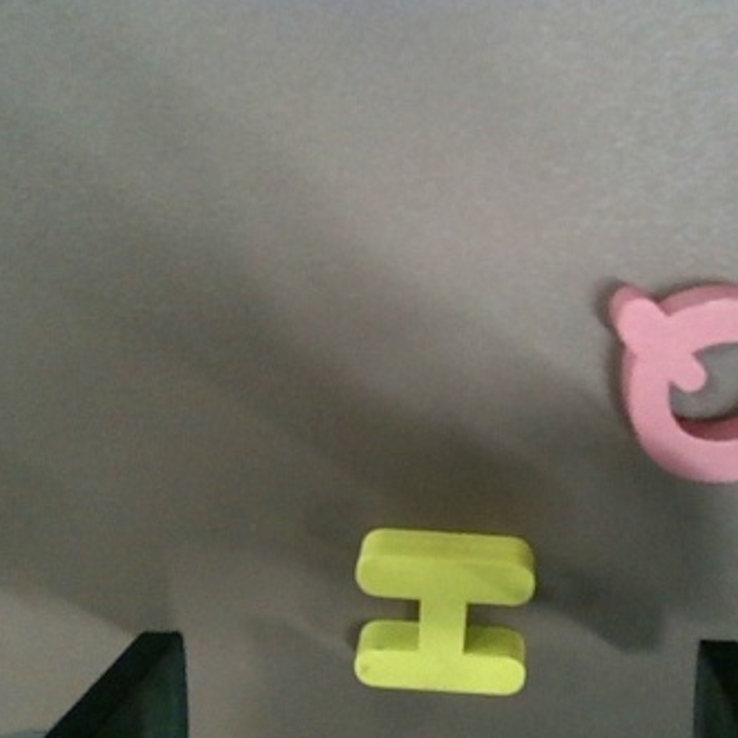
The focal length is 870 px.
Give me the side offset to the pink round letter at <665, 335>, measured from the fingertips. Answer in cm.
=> Right 3.7 cm
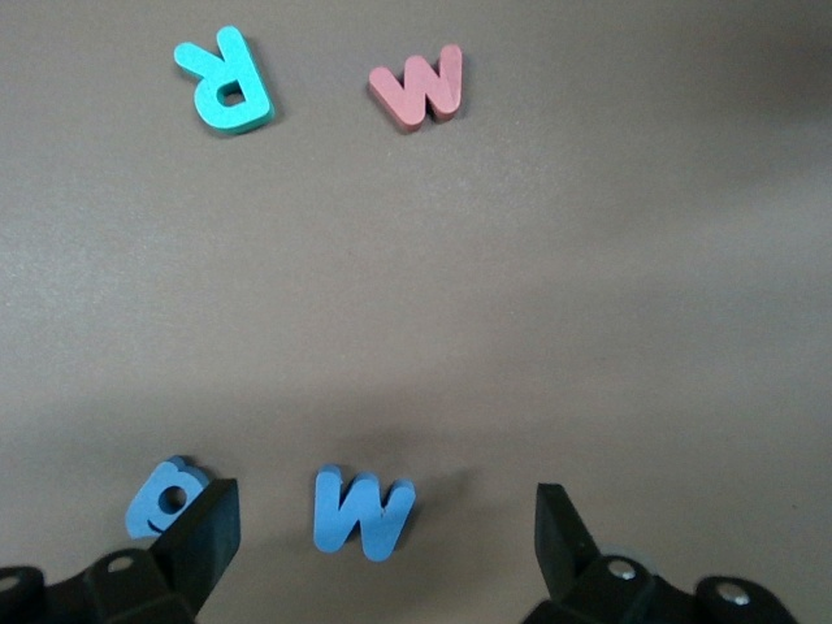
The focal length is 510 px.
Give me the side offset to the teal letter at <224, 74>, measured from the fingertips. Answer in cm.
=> Left 6.0 cm
